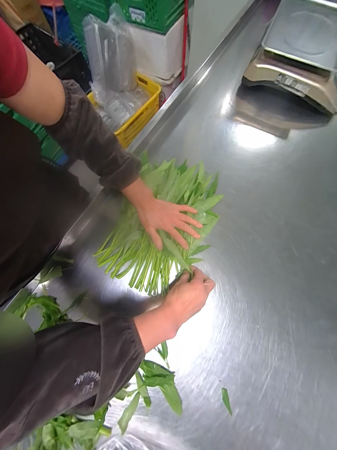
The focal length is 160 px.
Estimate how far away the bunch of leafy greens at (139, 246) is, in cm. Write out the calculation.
Endpoints: (201, 163), (137, 290)
Physical size ≈ 37.7 cm
Apparent size = √((201 - 137)² + (290 - 163)²) = 142 px
Distance = focal length · physical size / apparent size = 160 · 37.7 / 142 = 42.5 cm
